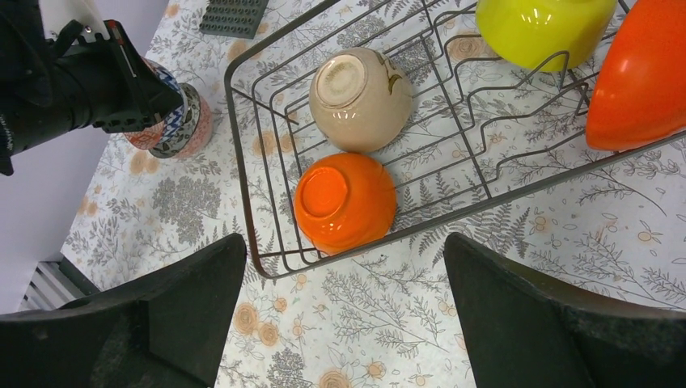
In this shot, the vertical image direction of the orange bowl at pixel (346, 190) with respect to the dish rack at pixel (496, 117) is down.
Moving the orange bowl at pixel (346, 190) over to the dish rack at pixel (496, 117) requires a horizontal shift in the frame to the right.
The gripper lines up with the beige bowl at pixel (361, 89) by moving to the right.
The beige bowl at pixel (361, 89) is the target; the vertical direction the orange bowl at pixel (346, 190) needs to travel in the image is up.
